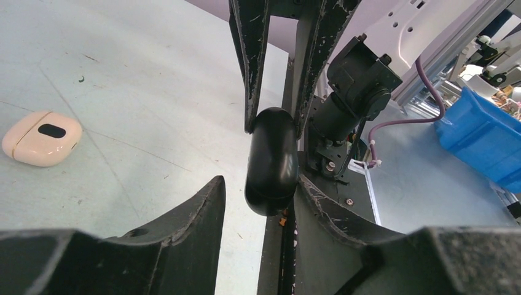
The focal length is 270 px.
> is the black charging case near (x=272, y=161) over 0.052 m wide
1. No 2. Yes
1
> In this image, which is closer: the cream case near (x=41, y=138) or the black charging case near (x=272, y=161)?
1. the black charging case 2. the cream case
1
